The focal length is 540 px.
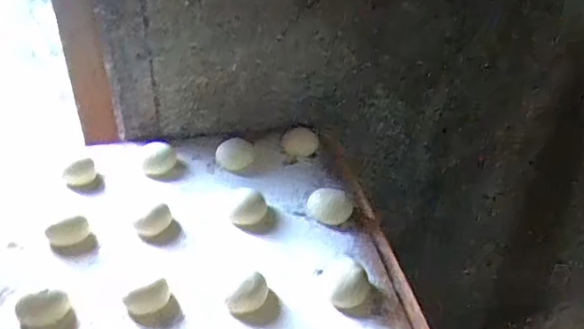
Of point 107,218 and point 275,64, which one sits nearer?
point 107,218

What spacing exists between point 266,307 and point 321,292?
5.4 centimetres

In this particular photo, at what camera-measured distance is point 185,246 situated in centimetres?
55.1

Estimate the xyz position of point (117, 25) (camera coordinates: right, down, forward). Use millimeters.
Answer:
(-207, -165, 641)

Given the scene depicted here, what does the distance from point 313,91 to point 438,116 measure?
0.596 feet

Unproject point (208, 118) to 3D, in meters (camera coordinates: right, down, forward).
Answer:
(-0.115, -0.062, 0.737)

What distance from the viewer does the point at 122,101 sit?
0.693 m

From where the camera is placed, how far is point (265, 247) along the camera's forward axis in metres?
0.556

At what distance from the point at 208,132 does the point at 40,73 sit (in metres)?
0.242

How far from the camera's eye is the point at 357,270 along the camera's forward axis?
49.9 centimetres

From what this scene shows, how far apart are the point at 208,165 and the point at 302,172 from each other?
116 millimetres

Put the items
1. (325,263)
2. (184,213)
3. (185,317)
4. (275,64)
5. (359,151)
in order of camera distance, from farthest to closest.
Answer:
1. (359,151)
2. (275,64)
3. (184,213)
4. (325,263)
5. (185,317)

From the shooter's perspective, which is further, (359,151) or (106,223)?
(359,151)

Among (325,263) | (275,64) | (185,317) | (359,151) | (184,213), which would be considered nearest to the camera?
(185,317)

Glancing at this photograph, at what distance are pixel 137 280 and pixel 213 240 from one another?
0.282ft

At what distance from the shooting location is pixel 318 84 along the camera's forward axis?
0.701 m

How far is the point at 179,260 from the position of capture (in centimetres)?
53.5

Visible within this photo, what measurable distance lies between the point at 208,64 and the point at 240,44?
0.167 feet

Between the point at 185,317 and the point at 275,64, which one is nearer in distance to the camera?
the point at 185,317

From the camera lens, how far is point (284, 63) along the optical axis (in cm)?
68.9

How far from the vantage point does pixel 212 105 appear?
2.379 ft

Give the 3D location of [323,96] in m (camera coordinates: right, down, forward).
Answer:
(0.042, -0.091, 0.719)

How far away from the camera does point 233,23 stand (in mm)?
642
